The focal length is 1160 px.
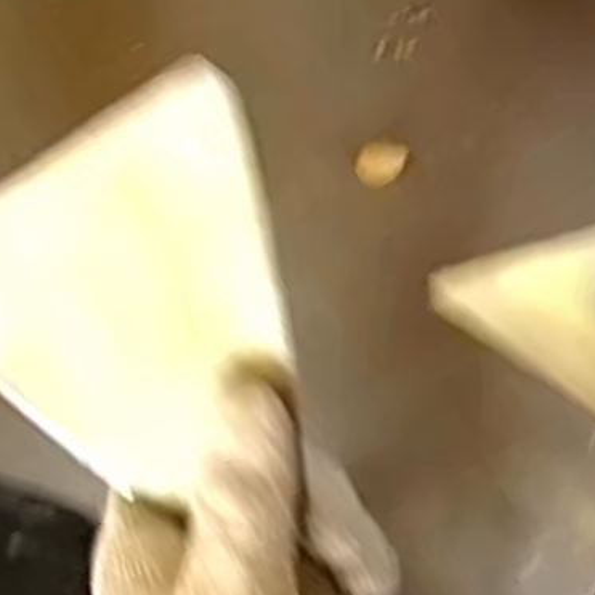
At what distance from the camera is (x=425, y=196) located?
1.012 m

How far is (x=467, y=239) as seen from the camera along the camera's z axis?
39.78 inches

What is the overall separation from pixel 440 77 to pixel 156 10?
0.788 ft

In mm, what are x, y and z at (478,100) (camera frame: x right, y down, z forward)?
(153, -166, 975)

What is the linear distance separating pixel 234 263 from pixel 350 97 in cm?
71.7

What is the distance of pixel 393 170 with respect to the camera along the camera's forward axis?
88.8cm

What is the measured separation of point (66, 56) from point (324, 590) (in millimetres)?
747

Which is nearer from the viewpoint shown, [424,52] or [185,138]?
[185,138]

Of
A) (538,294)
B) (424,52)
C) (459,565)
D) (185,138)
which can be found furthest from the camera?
(424,52)

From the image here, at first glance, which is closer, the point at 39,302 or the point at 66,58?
the point at 39,302

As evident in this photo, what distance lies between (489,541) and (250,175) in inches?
23.33

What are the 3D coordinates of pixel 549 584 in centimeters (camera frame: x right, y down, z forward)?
(17.9, 20.4, 80.8)

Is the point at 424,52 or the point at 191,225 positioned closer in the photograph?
the point at 191,225

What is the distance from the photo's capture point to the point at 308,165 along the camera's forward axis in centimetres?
101.3

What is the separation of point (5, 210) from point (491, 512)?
1.957 ft

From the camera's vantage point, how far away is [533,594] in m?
0.807

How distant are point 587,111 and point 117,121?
71.7 cm

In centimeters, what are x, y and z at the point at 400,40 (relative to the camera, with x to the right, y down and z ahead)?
(8.2, -20.3, 92.2)

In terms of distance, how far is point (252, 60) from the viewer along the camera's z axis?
98.7cm

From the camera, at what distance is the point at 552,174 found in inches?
38.28

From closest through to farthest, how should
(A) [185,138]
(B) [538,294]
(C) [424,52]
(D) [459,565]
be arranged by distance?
(A) [185,138]
(B) [538,294]
(D) [459,565]
(C) [424,52]

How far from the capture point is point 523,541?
2.705ft

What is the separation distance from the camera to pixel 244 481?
29.2 cm
